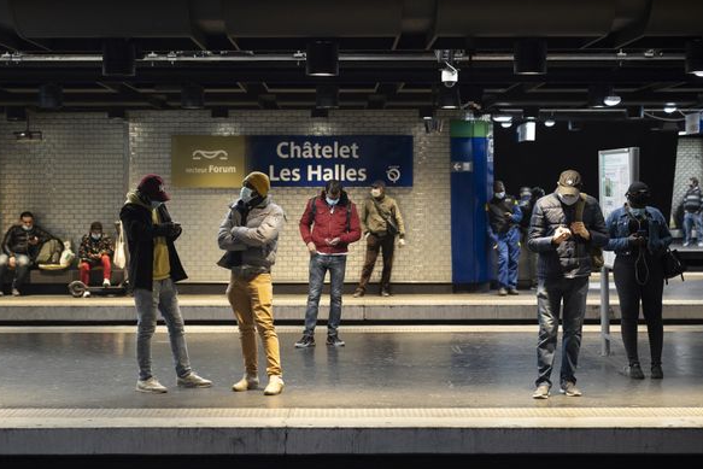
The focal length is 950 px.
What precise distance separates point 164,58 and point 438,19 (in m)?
6.48

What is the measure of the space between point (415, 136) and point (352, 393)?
8.84 meters

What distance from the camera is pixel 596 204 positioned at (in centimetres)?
769

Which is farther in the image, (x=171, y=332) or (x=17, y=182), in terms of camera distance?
(x=17, y=182)

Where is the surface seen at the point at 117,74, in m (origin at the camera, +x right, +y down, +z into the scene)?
(-1.61, -1.11, 6.51)

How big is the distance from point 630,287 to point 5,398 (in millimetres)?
5443

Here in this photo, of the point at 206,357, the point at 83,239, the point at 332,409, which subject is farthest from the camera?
the point at 83,239

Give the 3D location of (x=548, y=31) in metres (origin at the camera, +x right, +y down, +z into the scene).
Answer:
(1.14, -1.17, 5.46)

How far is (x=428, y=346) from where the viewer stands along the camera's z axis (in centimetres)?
1084

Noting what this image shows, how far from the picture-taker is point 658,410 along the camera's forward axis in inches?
280

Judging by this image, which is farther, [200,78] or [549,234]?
[200,78]

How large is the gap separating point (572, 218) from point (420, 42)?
241cm

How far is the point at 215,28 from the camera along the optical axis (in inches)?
218

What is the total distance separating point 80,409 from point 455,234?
383 inches

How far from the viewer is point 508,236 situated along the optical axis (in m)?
15.6

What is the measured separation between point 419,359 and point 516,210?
6.08 meters

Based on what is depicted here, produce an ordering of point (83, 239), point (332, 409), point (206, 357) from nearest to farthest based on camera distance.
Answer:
point (332, 409) < point (206, 357) < point (83, 239)

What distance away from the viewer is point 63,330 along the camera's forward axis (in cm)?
1244

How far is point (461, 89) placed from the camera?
1266 cm

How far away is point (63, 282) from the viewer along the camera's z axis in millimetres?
15709

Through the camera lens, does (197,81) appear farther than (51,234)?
No

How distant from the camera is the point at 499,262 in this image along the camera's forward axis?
15626mm

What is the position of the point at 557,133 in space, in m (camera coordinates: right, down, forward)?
(5.39, -2.65, 24.78)
